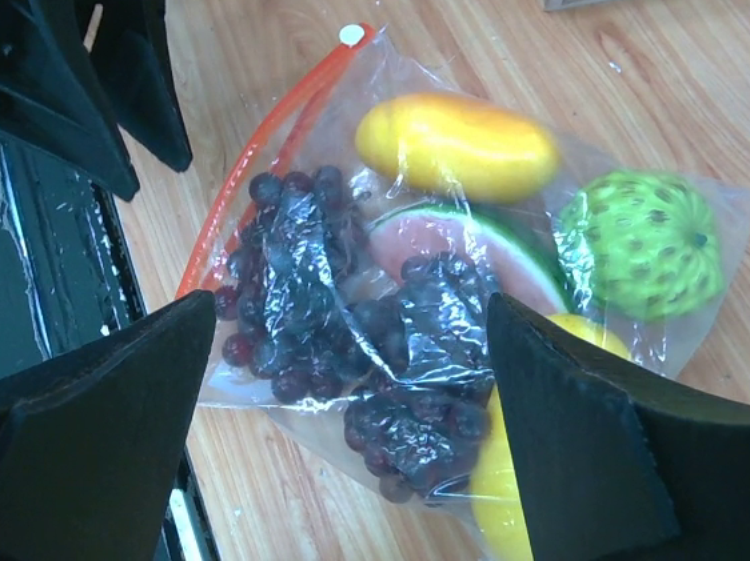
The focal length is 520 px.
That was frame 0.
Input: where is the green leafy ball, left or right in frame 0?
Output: right
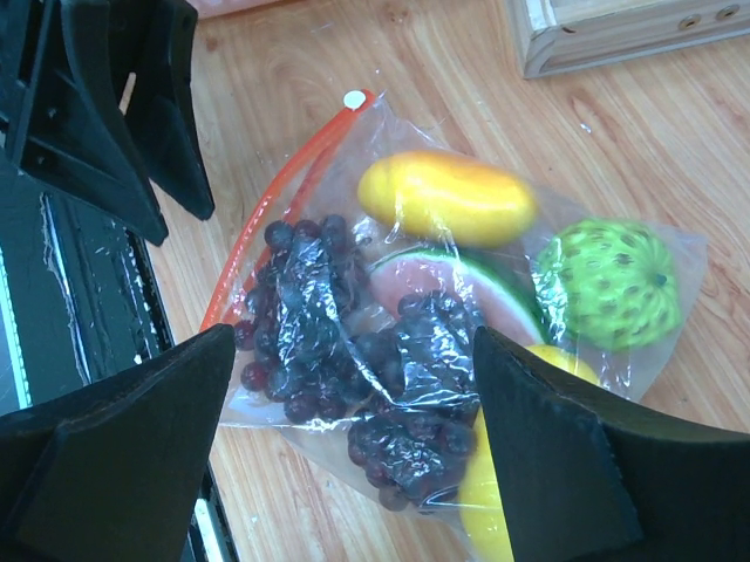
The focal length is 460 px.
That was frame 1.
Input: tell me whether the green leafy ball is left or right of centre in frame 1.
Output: right
